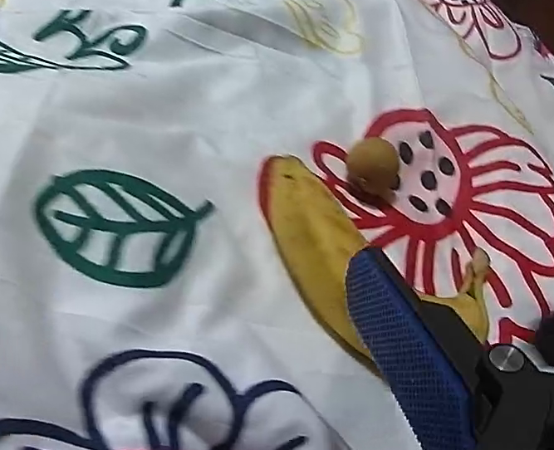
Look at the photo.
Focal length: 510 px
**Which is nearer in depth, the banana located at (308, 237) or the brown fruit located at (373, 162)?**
banana

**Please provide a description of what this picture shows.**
A banana and a small, round, brownish object rest on a white cloth decorated with colourful flower and leaf designs, with part of a gripper visible at the lower right.

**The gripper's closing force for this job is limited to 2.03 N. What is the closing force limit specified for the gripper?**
The closing force limit is 2.03 N.

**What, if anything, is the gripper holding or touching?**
The gripper's padded jaw overlaps the banana in the view, but it is not clear whether it is touching or holding it.

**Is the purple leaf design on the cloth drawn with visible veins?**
The leaf design does have visible veins, but it is green rather than purple.

